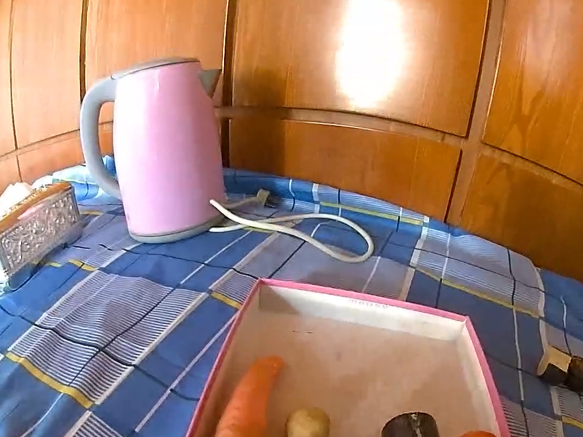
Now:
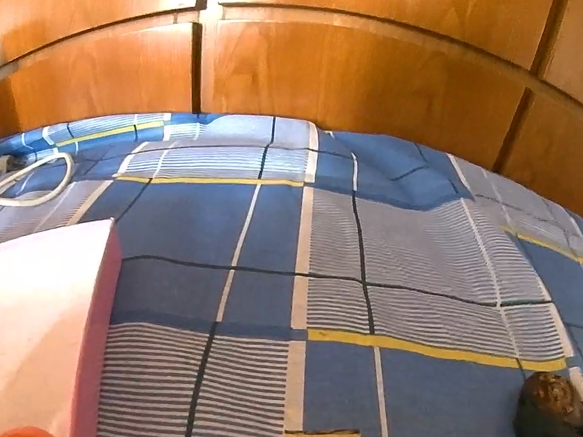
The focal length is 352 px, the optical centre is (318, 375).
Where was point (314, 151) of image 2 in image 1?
[541, 291]
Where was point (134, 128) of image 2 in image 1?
[397, 218]
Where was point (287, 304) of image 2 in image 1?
[550, 399]
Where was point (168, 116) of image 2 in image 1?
[427, 219]
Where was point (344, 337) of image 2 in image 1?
[576, 423]
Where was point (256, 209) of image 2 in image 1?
[518, 330]
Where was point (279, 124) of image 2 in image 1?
[512, 257]
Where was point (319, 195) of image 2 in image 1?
[547, 327]
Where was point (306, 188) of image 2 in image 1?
[540, 320]
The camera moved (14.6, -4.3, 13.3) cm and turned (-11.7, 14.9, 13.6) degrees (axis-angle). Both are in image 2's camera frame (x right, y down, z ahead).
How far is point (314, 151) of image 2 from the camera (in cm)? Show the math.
Match in image 1: (541, 291)
Lens distortion: too large to triangulate
Estimated depth ≈ 26.3 cm
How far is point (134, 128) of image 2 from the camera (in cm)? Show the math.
Match in image 1: (397, 218)
Lens distortion: too large to triangulate
Estimated depth ≈ 29.3 cm
